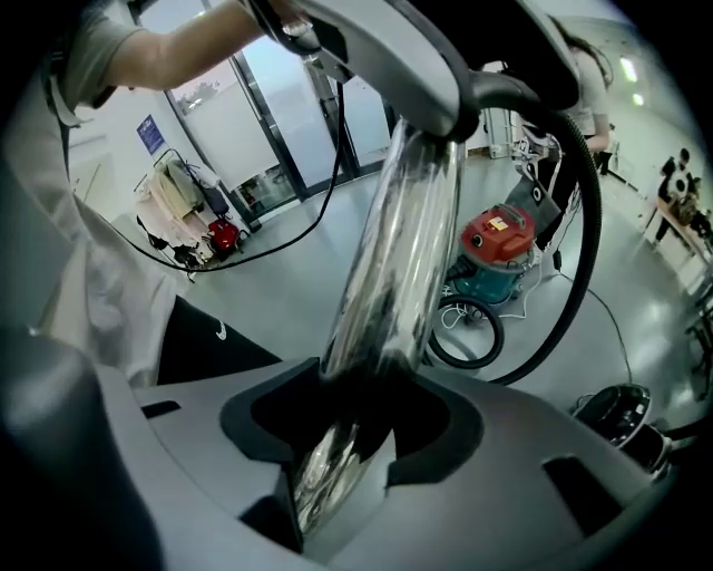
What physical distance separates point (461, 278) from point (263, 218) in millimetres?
2720

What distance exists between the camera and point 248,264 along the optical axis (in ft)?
5.589

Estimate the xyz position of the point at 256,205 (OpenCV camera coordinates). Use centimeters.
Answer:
(-150.0, -116.0, 233.2)

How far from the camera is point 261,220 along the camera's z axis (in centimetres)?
239.4

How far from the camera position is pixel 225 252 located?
6.771 feet

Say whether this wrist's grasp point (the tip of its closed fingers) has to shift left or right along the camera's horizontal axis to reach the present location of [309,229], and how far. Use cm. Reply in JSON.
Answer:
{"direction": "left", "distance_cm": 46.3}

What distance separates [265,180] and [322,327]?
7.664 feet

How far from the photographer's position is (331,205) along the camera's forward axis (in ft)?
6.797

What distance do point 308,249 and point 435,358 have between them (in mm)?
1347

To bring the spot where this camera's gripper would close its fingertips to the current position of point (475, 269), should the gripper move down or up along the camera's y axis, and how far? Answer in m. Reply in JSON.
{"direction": "up", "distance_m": 0.093}

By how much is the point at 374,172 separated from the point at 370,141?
18.91 inches

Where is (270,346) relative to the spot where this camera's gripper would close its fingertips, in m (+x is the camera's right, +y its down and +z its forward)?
(-0.512, 0.370, 0.862)

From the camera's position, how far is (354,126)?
6.082ft

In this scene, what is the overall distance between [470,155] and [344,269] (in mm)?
2975

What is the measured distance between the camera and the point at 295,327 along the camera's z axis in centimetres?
101.9

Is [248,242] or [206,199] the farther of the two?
[248,242]

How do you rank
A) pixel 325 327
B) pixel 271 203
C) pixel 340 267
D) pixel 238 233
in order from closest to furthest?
1. pixel 325 327
2. pixel 340 267
3. pixel 238 233
4. pixel 271 203

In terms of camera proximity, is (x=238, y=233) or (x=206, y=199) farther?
(x=238, y=233)

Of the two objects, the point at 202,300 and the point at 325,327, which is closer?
the point at 325,327

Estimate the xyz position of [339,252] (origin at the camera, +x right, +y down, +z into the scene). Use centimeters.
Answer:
(-10.8, -22.4, 139.1)

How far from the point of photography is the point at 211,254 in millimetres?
1940

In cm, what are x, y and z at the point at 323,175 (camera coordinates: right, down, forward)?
(-42.7, -155.8, 228.5)

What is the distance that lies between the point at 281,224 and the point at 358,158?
4.875ft

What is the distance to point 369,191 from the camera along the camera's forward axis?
2069mm

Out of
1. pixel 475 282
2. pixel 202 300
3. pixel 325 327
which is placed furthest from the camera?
pixel 202 300

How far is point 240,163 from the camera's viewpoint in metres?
1.811

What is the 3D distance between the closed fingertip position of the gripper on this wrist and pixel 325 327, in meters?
0.901
